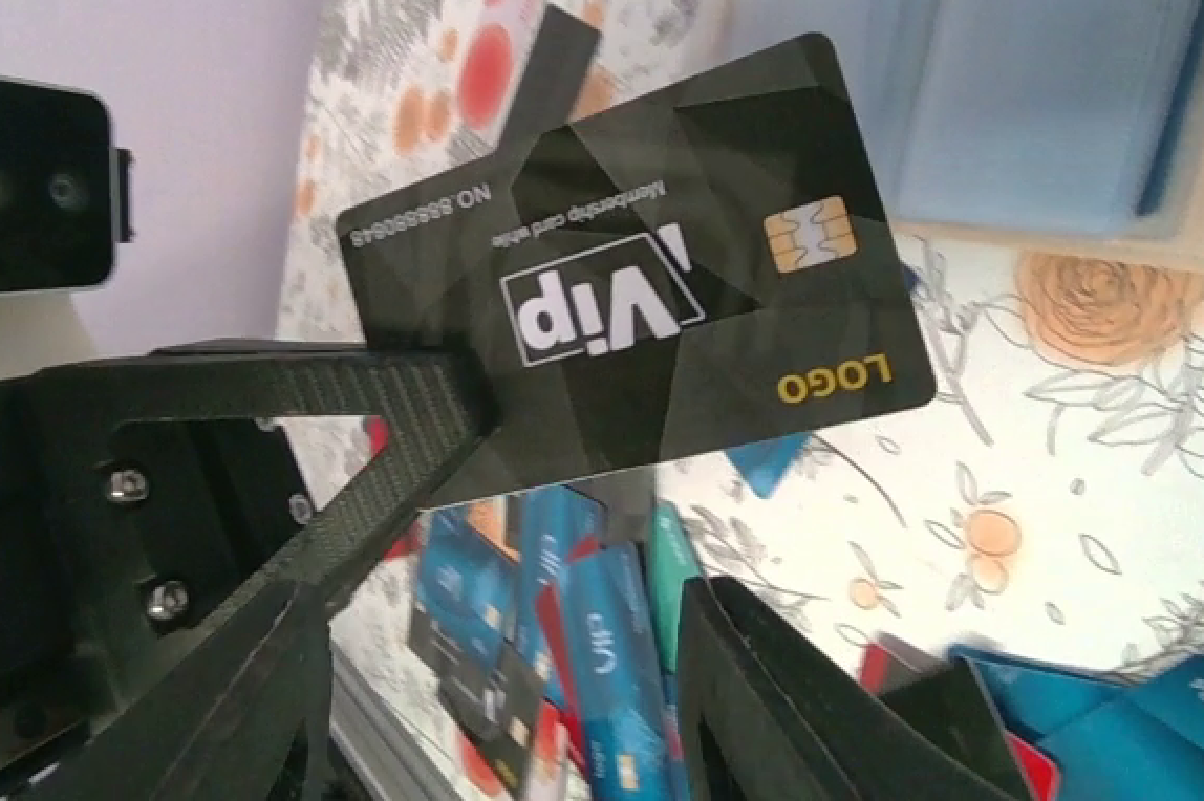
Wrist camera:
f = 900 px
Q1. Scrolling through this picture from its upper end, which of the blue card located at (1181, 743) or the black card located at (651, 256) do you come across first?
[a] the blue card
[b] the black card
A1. [b]

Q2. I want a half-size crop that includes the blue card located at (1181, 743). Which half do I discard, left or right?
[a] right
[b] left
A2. [b]

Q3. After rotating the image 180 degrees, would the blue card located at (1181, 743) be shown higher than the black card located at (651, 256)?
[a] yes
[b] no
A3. [a]

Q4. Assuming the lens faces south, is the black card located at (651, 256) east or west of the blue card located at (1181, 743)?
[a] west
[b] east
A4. [b]

